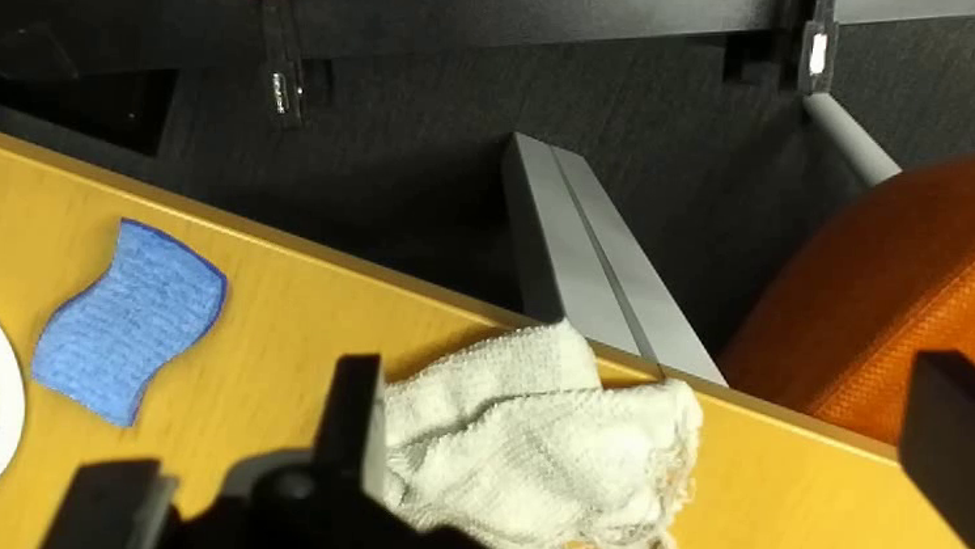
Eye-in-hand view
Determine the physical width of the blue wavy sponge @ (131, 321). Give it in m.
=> It measures about 0.060 m.
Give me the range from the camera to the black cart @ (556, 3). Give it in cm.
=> Around 48.9 cm.
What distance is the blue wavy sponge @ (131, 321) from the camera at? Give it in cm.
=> 53.6 cm or so.
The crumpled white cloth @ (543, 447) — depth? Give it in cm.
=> About 54.0 cm from the camera.
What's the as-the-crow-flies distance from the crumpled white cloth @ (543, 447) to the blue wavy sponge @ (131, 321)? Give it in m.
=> That's roughly 0.241 m.
